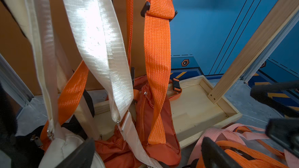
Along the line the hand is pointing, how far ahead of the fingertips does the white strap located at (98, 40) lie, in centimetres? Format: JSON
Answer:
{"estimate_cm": 6.5}
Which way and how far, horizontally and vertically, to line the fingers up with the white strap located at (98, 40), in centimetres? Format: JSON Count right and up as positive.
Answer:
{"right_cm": -5.4, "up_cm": 6.7}
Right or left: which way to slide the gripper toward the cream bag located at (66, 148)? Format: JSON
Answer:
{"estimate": "left"}
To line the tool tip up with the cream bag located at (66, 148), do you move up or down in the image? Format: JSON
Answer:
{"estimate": "down"}
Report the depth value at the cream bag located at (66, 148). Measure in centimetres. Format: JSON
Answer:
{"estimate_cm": 17.3}
